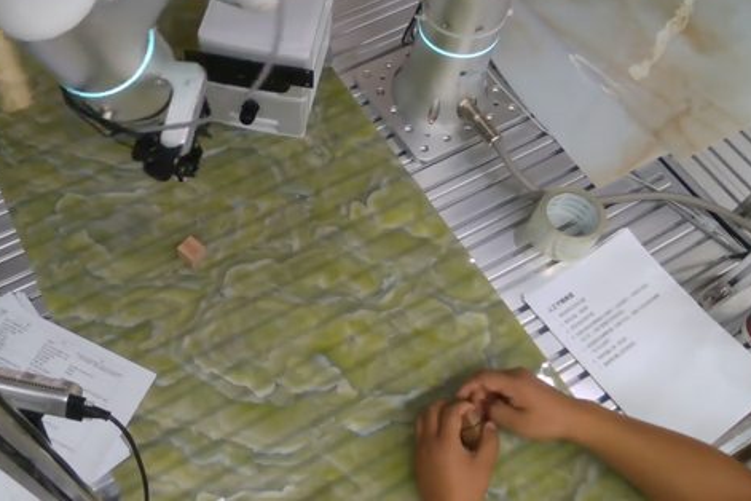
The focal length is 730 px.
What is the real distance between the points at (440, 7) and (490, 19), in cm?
7.3
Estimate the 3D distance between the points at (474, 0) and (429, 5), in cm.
8.0
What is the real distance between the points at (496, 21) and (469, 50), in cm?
5.7
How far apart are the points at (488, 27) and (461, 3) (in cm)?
6.8
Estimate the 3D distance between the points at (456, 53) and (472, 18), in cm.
7.4
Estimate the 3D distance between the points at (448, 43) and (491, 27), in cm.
6.5
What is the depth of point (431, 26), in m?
1.098
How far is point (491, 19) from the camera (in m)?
1.057
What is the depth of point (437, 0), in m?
1.056
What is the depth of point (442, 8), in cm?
105.6
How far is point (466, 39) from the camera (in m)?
1.081
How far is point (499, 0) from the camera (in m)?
1.027
